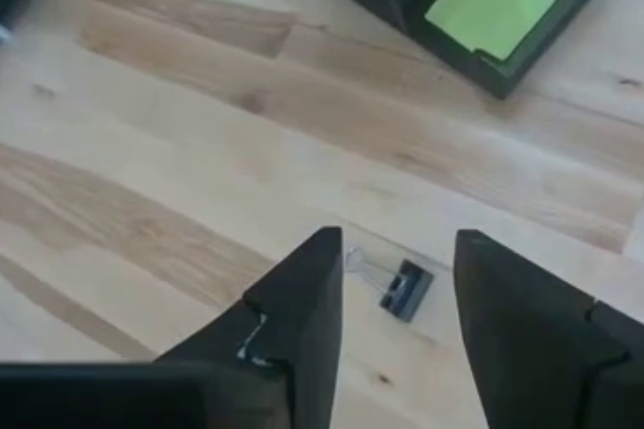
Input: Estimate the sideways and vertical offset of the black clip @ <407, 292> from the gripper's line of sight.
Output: Shift it 0.025 m to the right and 0.142 m down.
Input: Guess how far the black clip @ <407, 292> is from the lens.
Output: Its depth is about 0.338 m.
